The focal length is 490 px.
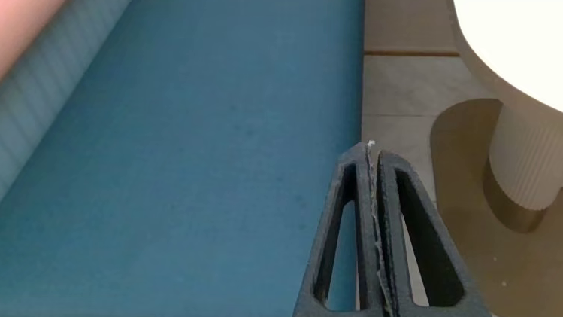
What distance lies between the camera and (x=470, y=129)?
1343mm

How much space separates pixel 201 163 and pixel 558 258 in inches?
32.49

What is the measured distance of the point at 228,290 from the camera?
0.57 meters

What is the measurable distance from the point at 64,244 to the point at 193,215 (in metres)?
0.17

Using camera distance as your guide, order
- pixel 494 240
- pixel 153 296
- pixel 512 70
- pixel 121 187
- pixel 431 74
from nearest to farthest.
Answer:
pixel 512 70
pixel 153 296
pixel 121 187
pixel 494 240
pixel 431 74

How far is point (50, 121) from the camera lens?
2.727 feet

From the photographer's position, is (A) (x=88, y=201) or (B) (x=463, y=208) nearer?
(A) (x=88, y=201)

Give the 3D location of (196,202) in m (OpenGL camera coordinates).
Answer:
(-0.113, -0.060, -0.671)

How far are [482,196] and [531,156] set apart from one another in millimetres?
252

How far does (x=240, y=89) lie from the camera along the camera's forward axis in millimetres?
840

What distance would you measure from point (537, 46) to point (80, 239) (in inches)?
22.36

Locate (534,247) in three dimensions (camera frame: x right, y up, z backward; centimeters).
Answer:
(57.7, -20.2, -106.1)

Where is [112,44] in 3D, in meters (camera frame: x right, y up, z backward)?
(-0.321, 0.217, -0.980)

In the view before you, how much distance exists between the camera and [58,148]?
0.78 meters

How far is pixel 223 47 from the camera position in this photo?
36.82 inches

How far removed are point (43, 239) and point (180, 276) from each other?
198 millimetres

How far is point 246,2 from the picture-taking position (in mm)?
1048

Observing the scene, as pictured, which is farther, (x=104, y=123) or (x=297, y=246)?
(x=104, y=123)

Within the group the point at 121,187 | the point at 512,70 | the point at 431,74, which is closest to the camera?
the point at 512,70

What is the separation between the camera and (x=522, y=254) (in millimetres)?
1052

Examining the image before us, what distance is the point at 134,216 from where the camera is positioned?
664 millimetres

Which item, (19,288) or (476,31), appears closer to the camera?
(476,31)

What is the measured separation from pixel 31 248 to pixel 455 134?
1.07 meters
